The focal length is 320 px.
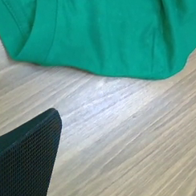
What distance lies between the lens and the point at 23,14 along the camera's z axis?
0.271 meters

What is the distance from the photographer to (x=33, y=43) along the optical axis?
0.275 m

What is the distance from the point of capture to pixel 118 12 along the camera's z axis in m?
0.311

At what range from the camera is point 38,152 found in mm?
128

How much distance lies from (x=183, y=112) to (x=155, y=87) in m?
0.049

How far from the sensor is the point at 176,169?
34.9 centimetres

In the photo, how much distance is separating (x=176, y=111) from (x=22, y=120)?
167 millimetres

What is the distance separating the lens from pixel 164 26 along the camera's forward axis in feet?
1.102

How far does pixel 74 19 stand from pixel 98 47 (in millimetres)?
34

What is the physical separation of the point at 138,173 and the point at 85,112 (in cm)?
8.8

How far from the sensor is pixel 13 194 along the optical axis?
0.106m

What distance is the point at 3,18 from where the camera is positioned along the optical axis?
264 millimetres

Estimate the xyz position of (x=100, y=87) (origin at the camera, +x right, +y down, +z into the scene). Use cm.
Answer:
(0.3, -1.0, 30.6)

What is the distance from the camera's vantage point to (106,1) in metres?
0.305

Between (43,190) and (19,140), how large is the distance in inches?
1.31

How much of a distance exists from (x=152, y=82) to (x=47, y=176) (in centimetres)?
21.4

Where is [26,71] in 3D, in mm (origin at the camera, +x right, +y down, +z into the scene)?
(-59, -22, 276)

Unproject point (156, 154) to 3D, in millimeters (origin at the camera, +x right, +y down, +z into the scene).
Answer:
(63, 61, 336)
